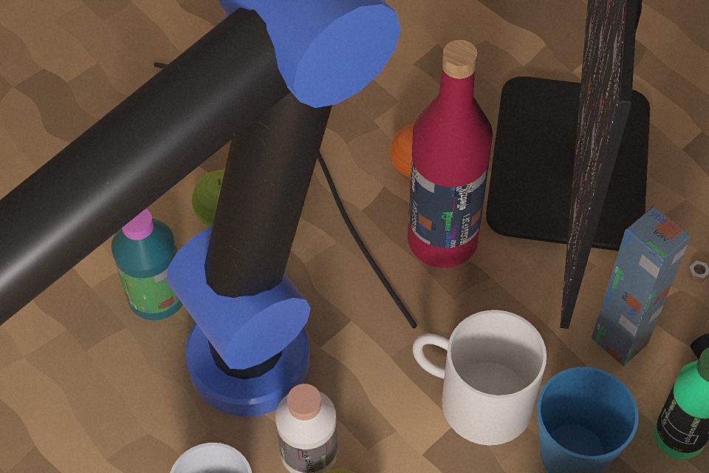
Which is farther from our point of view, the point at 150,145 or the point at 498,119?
the point at 498,119

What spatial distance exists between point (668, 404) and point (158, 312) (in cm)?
51.5

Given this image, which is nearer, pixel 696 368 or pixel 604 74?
pixel 604 74

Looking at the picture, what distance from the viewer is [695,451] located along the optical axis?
1.22 m

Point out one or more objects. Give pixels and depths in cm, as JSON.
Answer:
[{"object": "cup", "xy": [584, 420], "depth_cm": 123.3}]

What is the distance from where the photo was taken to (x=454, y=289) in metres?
1.33

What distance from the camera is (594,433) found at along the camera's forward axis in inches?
48.70

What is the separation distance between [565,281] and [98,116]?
1.939 ft

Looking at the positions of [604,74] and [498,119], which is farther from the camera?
[498,119]

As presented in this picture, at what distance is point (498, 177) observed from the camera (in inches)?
54.94

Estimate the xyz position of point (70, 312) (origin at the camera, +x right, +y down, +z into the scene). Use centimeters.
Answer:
(-29.6, 8.0, 131.9)

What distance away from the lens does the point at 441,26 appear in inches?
60.16

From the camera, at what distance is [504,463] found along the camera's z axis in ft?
4.02

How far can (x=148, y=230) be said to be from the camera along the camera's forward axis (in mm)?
1210

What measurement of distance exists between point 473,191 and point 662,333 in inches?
10.02

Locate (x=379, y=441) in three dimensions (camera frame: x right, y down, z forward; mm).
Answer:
(24, 200, 1239)

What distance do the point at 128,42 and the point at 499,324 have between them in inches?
23.70

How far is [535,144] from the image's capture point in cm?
142.0
